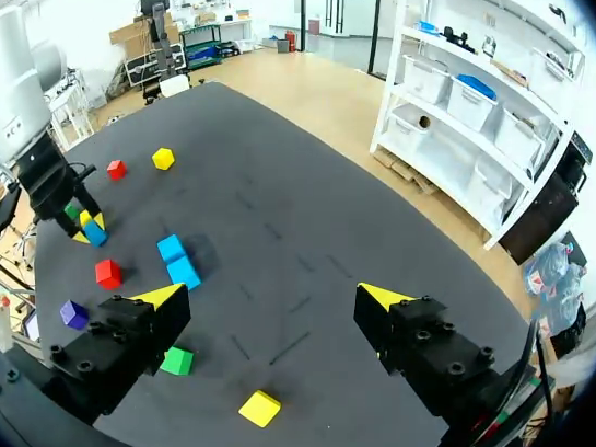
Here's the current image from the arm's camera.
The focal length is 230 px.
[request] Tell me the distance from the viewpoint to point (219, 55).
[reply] 301.8 centimeters from the camera.
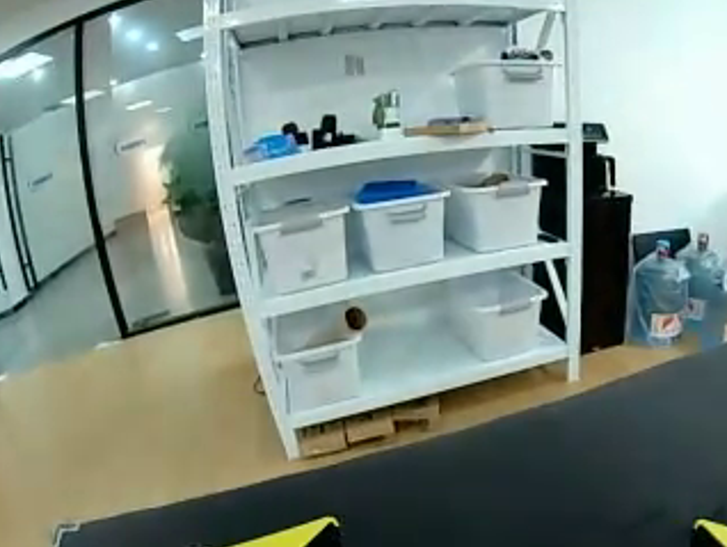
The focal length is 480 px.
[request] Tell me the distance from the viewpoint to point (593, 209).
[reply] 168.5 centimeters from the camera.
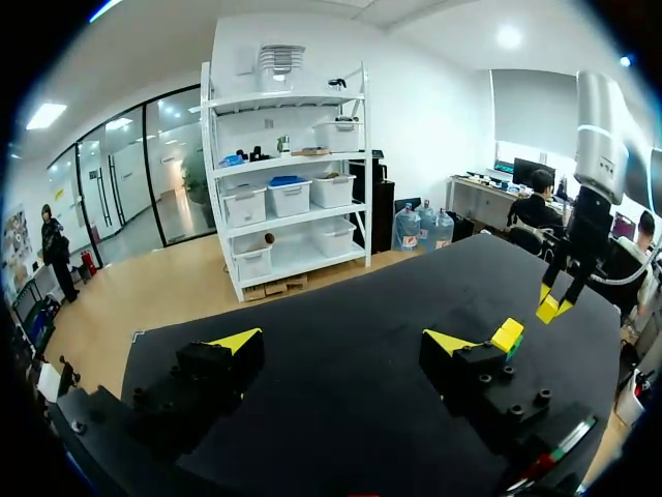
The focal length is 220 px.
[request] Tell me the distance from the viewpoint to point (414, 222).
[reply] 197.2 centimeters from the camera.
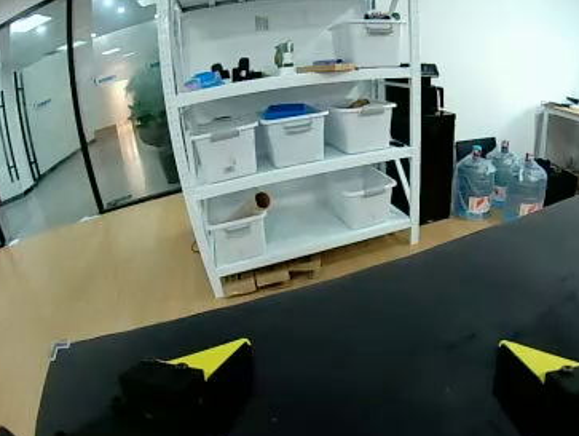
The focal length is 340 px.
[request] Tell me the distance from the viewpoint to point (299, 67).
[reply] 139.7 centimeters from the camera.
